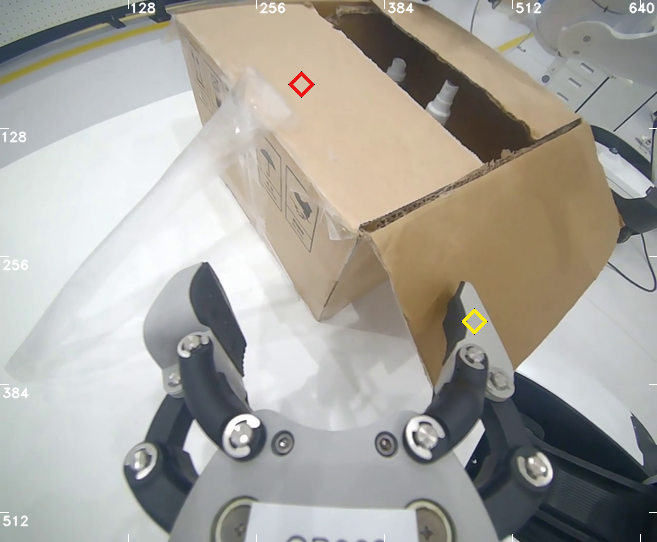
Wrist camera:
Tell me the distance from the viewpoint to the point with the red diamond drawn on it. about 0.155 m
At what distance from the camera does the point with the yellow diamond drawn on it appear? about 0.097 m
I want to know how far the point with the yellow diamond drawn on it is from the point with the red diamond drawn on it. about 0.172 m
